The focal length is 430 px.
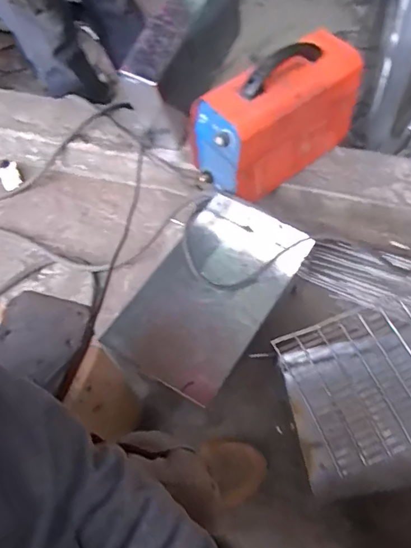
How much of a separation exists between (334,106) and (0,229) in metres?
0.81

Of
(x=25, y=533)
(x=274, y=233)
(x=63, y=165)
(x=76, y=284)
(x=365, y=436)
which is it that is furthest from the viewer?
(x=63, y=165)

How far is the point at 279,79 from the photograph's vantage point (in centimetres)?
78.0

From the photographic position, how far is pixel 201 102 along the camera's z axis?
802mm

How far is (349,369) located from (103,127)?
794 mm

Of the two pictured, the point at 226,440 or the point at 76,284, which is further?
the point at 76,284

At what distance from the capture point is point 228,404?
2.652ft

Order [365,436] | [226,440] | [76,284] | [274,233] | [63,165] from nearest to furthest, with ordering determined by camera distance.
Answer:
1. [365,436]
2. [226,440]
3. [274,233]
4. [76,284]
5. [63,165]

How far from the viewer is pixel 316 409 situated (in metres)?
0.63

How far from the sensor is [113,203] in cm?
109.1

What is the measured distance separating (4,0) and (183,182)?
0.49 m

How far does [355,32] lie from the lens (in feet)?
6.07

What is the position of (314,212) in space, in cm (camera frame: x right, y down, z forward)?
(25.4, -14.1, 99.5)

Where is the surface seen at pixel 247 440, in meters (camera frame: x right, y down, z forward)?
(0.077, 0.305, 0.775)

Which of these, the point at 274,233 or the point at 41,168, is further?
the point at 41,168

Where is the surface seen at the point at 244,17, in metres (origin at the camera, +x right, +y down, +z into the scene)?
(0.181, -1.137, 1.969)

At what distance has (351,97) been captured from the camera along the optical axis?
2.856ft

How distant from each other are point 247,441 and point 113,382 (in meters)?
0.30

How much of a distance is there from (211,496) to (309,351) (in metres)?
0.36

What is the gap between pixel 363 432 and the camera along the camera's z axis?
1.995 feet

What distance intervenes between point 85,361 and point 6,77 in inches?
66.43

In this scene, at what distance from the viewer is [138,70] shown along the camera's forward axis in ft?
2.80

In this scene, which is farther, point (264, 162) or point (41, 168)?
point (41, 168)
